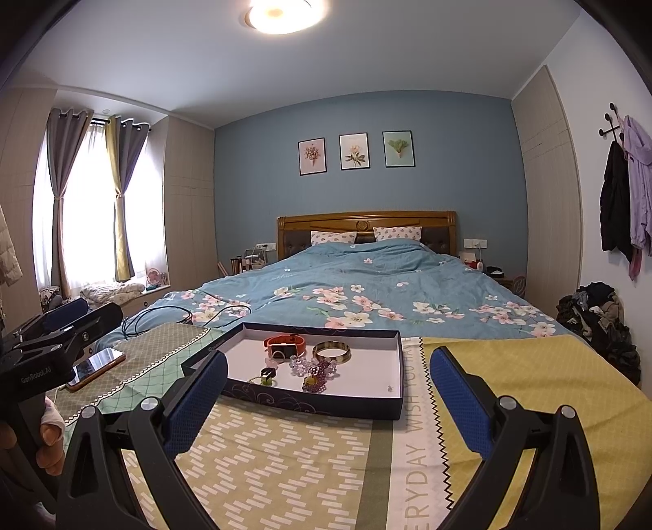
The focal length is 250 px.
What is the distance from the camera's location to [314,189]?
2495mm

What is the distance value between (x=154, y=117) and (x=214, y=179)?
1.206 metres

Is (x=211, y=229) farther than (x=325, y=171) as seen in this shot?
Yes

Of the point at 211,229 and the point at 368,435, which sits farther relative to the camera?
the point at 211,229

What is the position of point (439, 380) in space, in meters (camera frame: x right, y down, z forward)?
(0.050, 0.044, 0.098)

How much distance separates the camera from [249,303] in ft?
3.561

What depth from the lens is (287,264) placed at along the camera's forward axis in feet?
6.133

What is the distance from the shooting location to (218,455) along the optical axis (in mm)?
187

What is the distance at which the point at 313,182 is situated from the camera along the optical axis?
2.484 m

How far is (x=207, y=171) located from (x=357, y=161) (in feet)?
6.078

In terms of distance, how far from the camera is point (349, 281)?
1.144 metres

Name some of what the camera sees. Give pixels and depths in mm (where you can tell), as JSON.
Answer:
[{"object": "orange watch", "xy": [285, 345], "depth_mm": 386}, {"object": "gold bangle", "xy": [331, 351]}, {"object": "small black ring", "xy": [267, 372]}, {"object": "phone", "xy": [96, 367]}, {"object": "dark blue shallow box", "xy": [318, 402], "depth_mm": 253}]

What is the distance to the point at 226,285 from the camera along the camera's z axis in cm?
134.0

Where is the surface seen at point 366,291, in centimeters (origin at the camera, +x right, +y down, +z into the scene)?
(16.8, 4.0, 105.4)

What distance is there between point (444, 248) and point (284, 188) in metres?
1.774

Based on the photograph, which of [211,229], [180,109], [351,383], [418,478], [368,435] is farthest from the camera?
[211,229]

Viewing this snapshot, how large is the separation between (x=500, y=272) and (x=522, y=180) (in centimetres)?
103.1

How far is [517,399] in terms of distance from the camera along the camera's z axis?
218 mm
